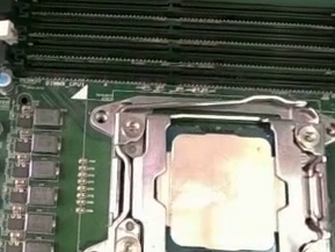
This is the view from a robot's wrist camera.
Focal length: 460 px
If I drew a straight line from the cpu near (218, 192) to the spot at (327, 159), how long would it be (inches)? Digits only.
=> 2.0
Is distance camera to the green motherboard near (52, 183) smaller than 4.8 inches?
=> No
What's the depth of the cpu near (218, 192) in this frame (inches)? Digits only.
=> 7.1
